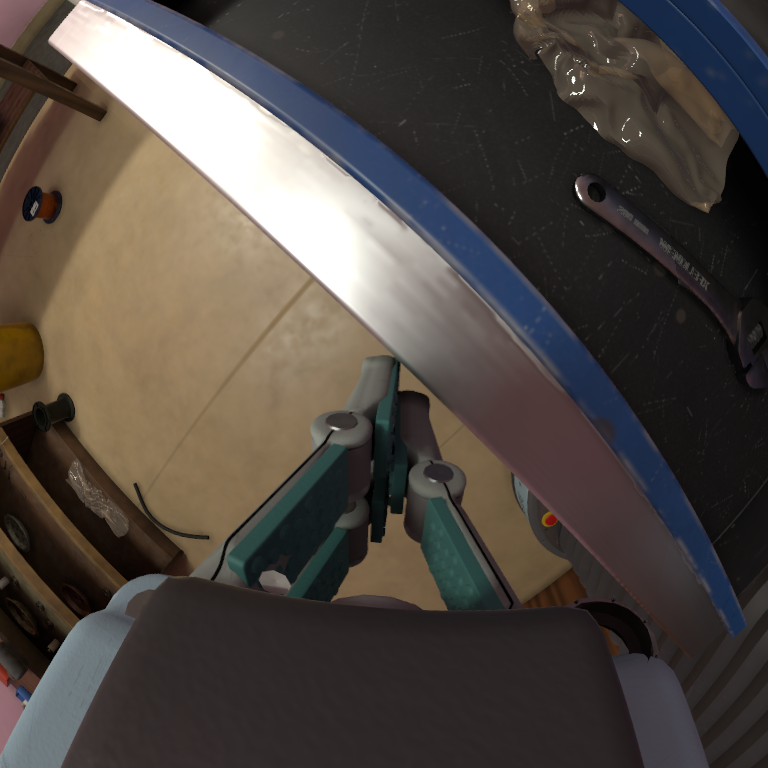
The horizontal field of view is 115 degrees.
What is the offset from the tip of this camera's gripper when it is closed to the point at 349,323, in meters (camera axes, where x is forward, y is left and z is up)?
(0.915, 0.099, 0.184)

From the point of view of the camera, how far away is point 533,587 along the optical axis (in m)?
1.21

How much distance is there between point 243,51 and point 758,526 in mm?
436

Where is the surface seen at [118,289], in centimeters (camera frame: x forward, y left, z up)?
(106.3, 90.9, 32.4)

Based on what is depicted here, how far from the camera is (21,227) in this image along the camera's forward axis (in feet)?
3.37

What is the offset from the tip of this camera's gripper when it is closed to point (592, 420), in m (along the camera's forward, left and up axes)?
(-0.009, -0.072, 0.004)

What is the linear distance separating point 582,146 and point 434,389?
17.3cm

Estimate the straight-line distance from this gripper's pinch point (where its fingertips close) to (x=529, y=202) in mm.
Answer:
144

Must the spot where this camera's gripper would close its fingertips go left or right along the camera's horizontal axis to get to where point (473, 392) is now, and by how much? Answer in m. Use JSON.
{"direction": "right", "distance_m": 0.027}

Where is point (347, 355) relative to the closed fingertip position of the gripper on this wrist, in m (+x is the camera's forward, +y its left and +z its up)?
(0.935, 0.106, 0.097)

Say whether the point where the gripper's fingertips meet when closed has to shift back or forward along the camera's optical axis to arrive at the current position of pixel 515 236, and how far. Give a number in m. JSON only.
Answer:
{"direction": "forward", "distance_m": 0.051}

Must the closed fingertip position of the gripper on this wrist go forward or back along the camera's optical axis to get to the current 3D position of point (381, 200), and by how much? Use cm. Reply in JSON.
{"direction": "back", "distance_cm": 1.9}

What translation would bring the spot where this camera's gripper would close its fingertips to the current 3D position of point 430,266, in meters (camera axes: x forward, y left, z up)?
(-0.014, -0.012, 0.054)

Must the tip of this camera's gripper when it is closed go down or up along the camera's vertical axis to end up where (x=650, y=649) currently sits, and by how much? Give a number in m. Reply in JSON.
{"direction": "down", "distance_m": 0.018}

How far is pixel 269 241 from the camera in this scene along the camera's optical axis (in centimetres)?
100.9

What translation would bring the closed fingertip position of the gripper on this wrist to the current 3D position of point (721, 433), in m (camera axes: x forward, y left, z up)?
(0.065, -0.239, -0.019)

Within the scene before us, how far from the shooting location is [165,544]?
4.018ft

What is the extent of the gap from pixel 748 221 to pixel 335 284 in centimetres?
28.8

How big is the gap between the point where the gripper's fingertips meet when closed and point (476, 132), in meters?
0.16

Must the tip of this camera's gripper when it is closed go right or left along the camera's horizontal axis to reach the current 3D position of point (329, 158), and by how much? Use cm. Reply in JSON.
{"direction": "left", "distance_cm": 2.1}
